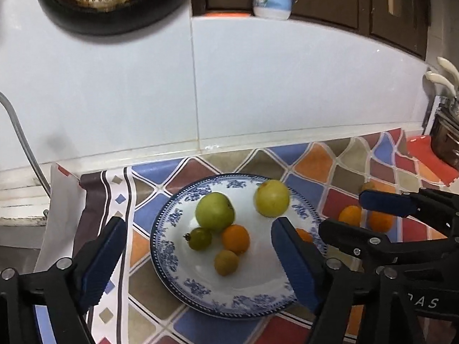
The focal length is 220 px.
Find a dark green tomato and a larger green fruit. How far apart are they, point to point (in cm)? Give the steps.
Dark green tomato: at (198, 240), depth ≈ 23.8 cm
Larger green fruit: at (214, 211), depth ≈ 24.8 cm
Difference across the image ≈ 3.7 cm
Depth difference = 24.8 - 23.8 = 1.0 cm
Straight-line distance = √(difference across the image² + depth difference²) = √(3.7² + 1.0²) = 3.8 cm
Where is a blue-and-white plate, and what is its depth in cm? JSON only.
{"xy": [259, 290], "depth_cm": 19.5}
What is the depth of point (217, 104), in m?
0.316
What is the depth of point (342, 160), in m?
0.360
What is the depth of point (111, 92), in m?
0.280
